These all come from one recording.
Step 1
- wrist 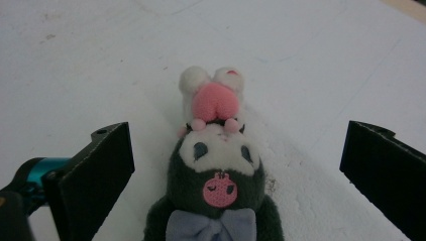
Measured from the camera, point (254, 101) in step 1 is 20.2 centimetres away.
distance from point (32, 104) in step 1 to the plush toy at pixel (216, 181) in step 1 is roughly 18.1 centimetres
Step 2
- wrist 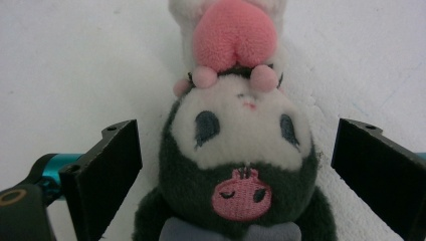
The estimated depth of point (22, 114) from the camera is 12.9 centimetres.
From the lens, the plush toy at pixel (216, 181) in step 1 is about 11.6 centimetres away.
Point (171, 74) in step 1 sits 21.1 centimetres from the camera.
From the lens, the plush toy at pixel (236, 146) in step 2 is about 6.6 centimetres away.
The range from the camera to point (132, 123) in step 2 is 9.0 centimetres.
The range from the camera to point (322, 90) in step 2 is 12.2 centimetres.
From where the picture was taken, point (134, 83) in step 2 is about 12.9 centimetres away.
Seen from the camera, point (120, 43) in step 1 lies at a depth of 22.7 centimetres.
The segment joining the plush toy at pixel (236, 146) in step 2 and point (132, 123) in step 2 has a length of 4.7 centimetres.
